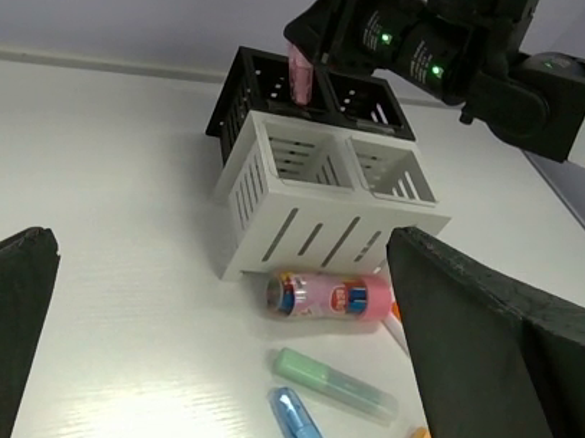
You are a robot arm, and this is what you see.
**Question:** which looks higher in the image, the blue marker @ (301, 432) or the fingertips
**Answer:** the fingertips

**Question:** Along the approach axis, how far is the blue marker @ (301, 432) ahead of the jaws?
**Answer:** 4.2 cm

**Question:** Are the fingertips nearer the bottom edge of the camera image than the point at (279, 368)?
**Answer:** no

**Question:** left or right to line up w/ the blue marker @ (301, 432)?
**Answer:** right

